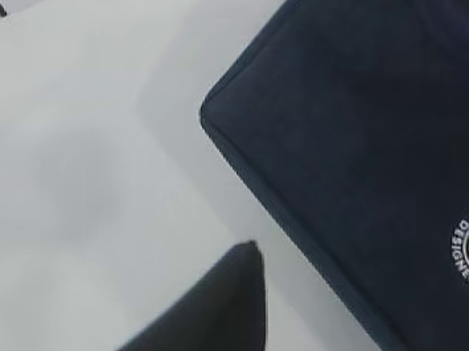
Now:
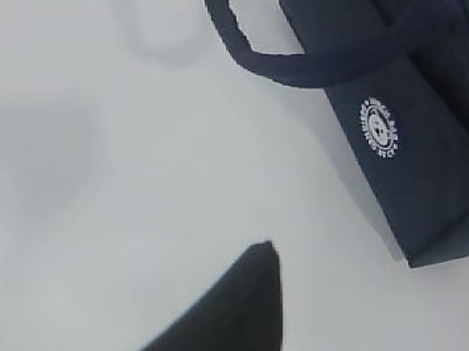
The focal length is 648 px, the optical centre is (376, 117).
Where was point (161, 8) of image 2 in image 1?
[183, 64]
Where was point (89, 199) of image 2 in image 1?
[106, 254]
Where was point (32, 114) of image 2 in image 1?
[54, 168]
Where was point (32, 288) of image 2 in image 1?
[47, 343]
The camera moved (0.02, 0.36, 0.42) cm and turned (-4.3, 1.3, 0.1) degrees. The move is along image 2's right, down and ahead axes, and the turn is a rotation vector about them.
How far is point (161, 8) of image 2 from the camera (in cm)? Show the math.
Match in image 1: (183, 64)
Lens distortion: small
With the camera's turn undone = (183, 64) rotated by (4.3, -1.3, -0.1) degrees = (165, 14)
Shift in y = 14 − 8 = 6 px, too small to triangulate
Depth ≈ 43.8 cm
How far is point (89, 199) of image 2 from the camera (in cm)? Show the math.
Match in image 1: (106, 254)
Lens distortion: small
With the camera's turn undone = (106, 254) rotated by (4.3, -1.3, -0.1) degrees = (92, 205)
Shift in y = 205 − 199 = 6 px, too small to triangulate
Depth ≈ 37.8 cm
